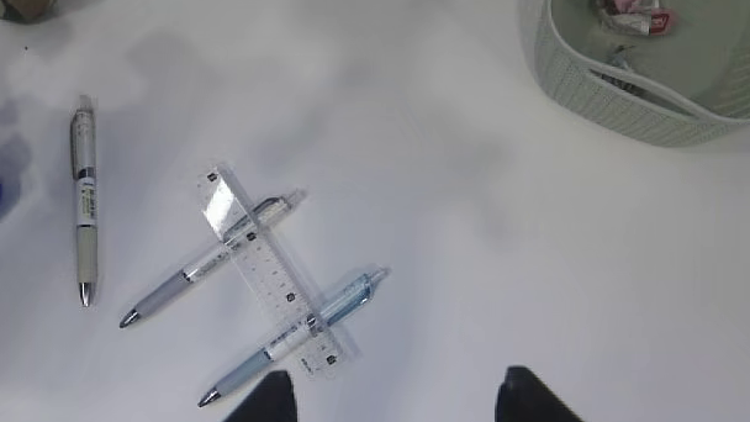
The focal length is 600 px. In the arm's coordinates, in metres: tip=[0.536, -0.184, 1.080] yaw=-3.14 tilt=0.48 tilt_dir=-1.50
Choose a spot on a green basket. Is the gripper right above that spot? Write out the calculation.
Green basket: at (579, 91)
Where the gripper would land: (397, 317)
Error right in the picture ≈ 0.116 m
Error up in the picture ≈ 0.145 m
Picture right, in the arm's axes = (cos(yaw), sin(yaw)) = (cos(-3.14), sin(-3.14)) = (-1.000, -0.002)
Picture up, in the arm's axes = (-sin(yaw), cos(yaw)) = (0.002, -1.000)
Move = error right * picture right + error up * picture up = 0.116 * (-1.000, -0.002) + 0.145 * (0.002, -1.000) = (-0.116, -0.145) m
Goal = tip + move = (0.536, -0.184) + (-0.116, -0.145) = (0.420, -0.329) m
Length of the move = sqrt((-0.116)^2 + (-0.145)^2) = 0.186 m
Lined up (within 0.02 m)? 0.186 >= 0.02, so no
